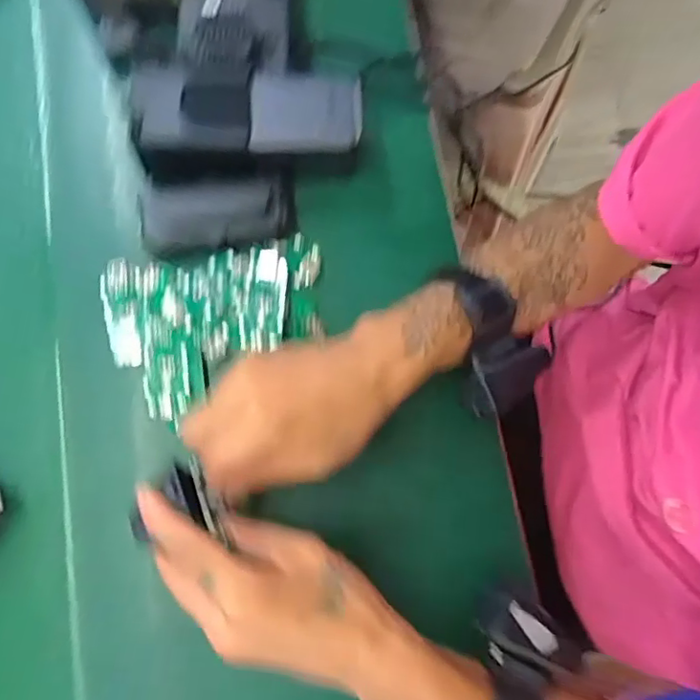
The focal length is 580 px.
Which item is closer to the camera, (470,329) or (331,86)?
(470,329)

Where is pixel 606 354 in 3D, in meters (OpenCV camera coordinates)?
(0.211, 0.004, 0.478)

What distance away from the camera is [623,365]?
46.2 centimetres

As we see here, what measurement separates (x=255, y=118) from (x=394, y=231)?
12.8 cm

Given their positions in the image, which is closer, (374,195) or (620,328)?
(374,195)

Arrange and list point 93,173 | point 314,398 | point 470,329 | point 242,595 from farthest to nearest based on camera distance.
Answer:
point 93,173, point 470,329, point 314,398, point 242,595

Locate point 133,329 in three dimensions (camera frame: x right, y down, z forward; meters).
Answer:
(-0.152, -0.014, 0.406)

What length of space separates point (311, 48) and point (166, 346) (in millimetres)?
258

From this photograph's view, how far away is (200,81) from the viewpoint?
1.310 ft

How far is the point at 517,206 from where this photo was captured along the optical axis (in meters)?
0.555

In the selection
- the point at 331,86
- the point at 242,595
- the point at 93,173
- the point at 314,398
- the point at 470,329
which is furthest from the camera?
the point at 93,173

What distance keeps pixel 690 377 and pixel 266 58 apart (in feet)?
1.253

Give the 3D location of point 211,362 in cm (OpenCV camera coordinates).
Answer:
(-9.6, 0.9, 40.1)

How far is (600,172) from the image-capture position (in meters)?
1.247

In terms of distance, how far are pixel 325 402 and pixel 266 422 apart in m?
0.035

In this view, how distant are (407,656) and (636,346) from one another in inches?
12.13

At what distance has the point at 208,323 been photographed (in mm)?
404

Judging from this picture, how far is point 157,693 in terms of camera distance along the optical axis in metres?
0.396

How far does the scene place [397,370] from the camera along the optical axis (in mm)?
339

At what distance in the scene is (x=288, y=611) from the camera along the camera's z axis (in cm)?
29.1

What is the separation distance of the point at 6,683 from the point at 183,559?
1.732 ft

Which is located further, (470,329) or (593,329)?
(593,329)

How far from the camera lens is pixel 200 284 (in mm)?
408
